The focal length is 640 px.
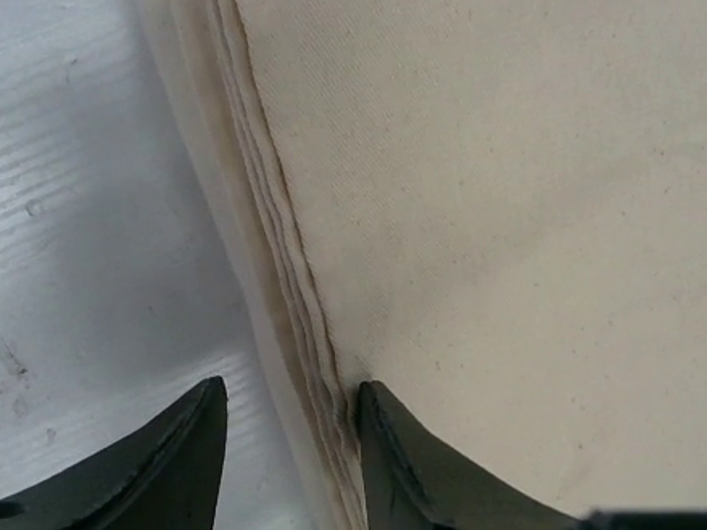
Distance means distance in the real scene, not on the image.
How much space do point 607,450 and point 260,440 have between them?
120 mm

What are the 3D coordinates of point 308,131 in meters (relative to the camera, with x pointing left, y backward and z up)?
(0.012, -0.174, 0.036)

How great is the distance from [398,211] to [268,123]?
1.73 inches

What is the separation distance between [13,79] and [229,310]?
86 mm

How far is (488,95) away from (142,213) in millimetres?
104

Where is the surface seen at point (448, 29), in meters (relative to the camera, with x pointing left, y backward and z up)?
(-0.026, -0.180, 0.064)

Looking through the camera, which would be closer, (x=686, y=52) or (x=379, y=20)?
(x=379, y=20)

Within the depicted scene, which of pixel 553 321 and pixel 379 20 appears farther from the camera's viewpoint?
pixel 553 321

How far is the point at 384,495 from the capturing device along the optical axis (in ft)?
0.305

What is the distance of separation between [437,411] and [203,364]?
0.075 metres

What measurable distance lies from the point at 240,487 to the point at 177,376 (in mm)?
45

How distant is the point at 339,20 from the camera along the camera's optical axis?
17.2 cm

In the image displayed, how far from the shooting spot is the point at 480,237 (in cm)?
19.2

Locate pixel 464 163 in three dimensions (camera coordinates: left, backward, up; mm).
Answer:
(-32, -187, 29)

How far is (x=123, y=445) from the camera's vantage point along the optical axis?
0.096m

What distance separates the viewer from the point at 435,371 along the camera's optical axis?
195 millimetres

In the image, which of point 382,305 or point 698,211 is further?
point 698,211

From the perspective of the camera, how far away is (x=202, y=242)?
18.8 centimetres

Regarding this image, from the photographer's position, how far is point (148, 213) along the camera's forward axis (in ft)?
0.596

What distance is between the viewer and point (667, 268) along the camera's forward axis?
0.211m

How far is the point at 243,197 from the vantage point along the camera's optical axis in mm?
175
